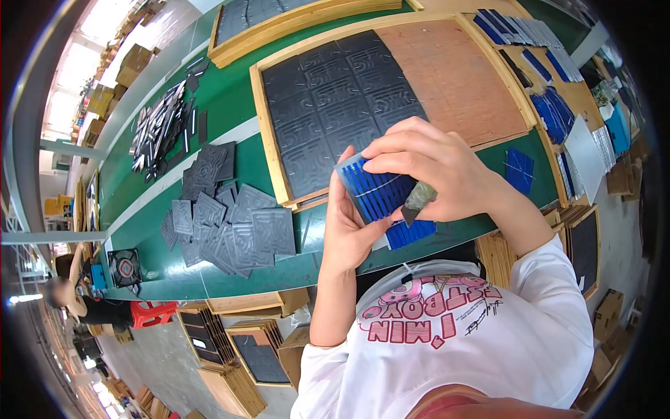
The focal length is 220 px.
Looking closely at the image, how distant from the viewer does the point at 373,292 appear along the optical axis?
1.451ft

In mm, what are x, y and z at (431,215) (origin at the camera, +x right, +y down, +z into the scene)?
(105, 7, 204)

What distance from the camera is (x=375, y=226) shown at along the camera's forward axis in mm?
241

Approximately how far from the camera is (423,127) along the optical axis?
17.6 centimetres

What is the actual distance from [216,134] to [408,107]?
1.279ft

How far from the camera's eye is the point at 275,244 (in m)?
0.35

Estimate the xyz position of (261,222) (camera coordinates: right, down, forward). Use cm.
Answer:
(-11.7, 2.2, 35.4)

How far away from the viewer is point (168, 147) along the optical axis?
43.7 cm

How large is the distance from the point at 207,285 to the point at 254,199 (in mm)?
238

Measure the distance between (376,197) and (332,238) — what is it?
0.237 feet

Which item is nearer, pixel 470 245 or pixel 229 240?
pixel 229 240

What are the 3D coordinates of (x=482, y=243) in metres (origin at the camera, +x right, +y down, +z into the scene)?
(0.703, 0.156, 0.793)

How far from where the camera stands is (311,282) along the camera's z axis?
1.163ft

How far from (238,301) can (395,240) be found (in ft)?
2.95

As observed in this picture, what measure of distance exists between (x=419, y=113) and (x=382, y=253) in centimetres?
22.7

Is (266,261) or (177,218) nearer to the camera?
(266,261)

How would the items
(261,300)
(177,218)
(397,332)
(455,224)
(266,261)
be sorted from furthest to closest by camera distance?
(261,300) > (177,218) > (266,261) > (455,224) > (397,332)

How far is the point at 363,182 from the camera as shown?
22.5cm

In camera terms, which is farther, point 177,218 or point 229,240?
point 177,218

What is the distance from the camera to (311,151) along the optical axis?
325 millimetres

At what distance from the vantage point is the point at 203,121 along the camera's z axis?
1.401 feet

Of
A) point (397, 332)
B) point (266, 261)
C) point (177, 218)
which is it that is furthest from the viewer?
point (177, 218)

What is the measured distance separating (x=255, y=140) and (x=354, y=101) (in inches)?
7.76
